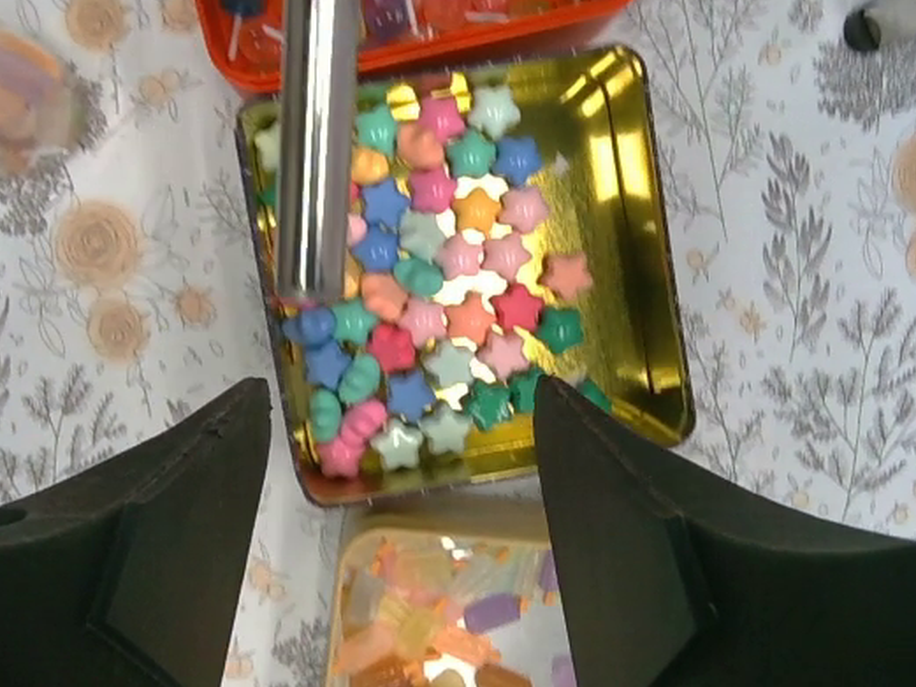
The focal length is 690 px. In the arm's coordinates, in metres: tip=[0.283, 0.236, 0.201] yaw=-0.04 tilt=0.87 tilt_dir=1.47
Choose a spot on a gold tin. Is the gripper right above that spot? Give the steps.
Gold tin: at (646, 227)
Going straight down, the gripper lands at: (380, 346)
Offset right in the image ≈ 0.115 m
Offset up in the image ≈ 0.053 m
Image right, in the arm's axes = (cos(yaw), sin(yaw)) = (cos(-0.04), sin(-0.04)) = (0.999, -0.040)
Image up, in the arm's axes = (-sin(yaw), cos(yaw)) = (0.040, 0.999)
Move = offset right × image right + offset up × image up = 0.115 × (0.999, -0.040) + 0.053 × (0.040, 0.999) = (0.117, 0.048) m
New position = tip + move = (0.283, 0.236) + (0.117, 0.048) = (0.400, 0.284) m
Length of the move = √(0.117² + 0.048²) = 0.126 m
Lined up (within 0.02 m)? 0.126 ≥ 0.02, so no
